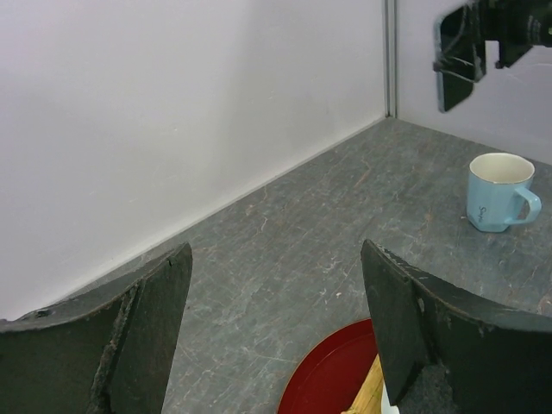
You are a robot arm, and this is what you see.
Between the surface at (161, 297) and the surface at (157, 179), the lens is nearest to the surface at (161, 297).
The distance between the lens and the surface at (193, 114) is 67.1 centimeters.
Measured from the camera, the surface at (497, 121) is 73.5 centimeters away.
